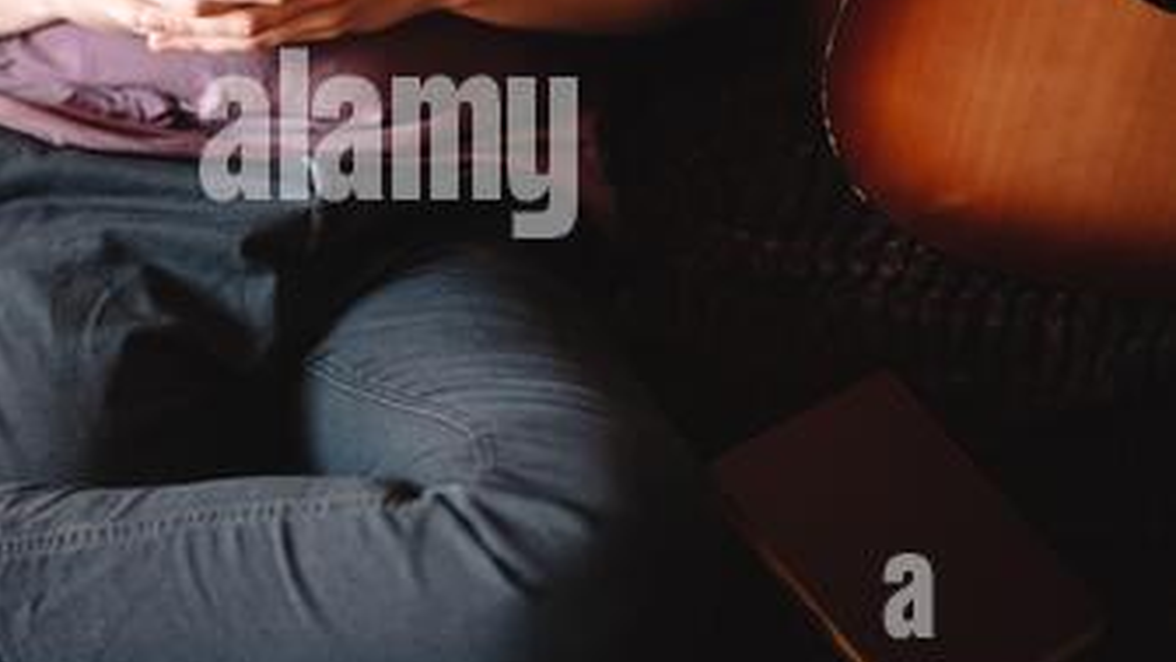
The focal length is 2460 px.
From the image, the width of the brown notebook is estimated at 0.13 meters.
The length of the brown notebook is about 0.21 meters.
